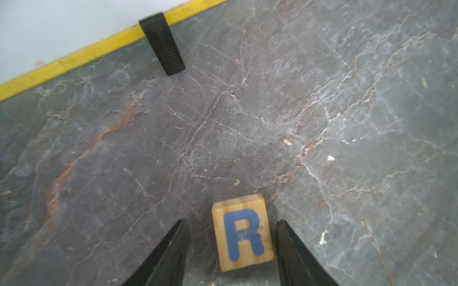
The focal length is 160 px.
The distance from the fingertips to the whiteboard at pixel column 49, row 30 is thirteen centimetres.
